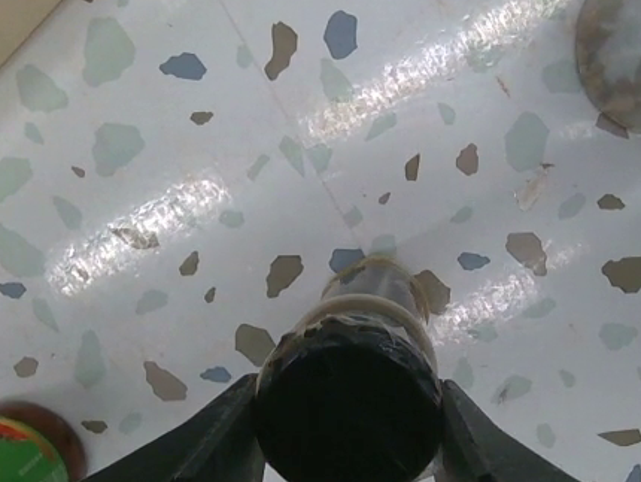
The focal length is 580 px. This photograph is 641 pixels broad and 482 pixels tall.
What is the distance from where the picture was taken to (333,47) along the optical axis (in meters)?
0.21

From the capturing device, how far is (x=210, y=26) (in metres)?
0.21

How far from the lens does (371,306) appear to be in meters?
0.14

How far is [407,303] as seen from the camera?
17.1 cm

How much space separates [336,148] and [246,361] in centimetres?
9.0

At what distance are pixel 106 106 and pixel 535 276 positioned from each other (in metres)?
0.17

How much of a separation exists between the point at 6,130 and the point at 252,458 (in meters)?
0.17

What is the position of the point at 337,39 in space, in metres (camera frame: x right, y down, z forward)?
(0.007, -0.071, 0.212)

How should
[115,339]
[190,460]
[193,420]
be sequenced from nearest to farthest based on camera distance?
[190,460] < [193,420] < [115,339]

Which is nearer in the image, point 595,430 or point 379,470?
point 379,470

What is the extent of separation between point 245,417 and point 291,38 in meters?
0.14

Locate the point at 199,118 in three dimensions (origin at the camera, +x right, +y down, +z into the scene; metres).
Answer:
(-0.043, -0.044, 0.220)

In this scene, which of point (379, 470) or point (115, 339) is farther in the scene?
point (115, 339)

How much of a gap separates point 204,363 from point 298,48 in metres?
0.12

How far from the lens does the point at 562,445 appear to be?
0.23m

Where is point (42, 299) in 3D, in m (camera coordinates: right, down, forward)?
(-0.108, 0.023, 0.236)

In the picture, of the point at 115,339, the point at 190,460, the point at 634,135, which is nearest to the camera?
the point at 190,460

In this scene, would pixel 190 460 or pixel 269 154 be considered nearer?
pixel 190 460

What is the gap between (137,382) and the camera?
0.24m

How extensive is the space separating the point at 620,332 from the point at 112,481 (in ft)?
0.66

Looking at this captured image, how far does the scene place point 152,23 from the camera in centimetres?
21.7

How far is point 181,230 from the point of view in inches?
8.94

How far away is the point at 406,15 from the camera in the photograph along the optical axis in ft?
0.68
